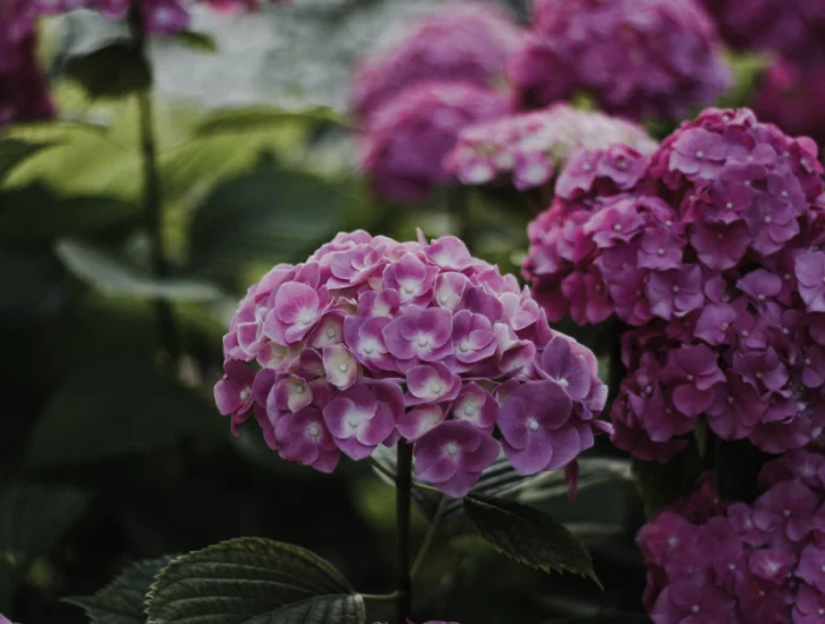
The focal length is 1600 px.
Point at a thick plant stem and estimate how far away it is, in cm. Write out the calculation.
Pixel: (404, 529)
Opposite edges: (402, 439), (404, 623)
Size in the image = √((404 - 402)² + (623 - 439)²) = 184 px
Actual size ≈ 7.5 cm
Distance = focal length × actual size / size in the image = 1600 × 7.5 / 184 = 65.2 cm
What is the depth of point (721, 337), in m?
0.65
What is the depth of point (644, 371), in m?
0.67
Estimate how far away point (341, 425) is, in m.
0.60
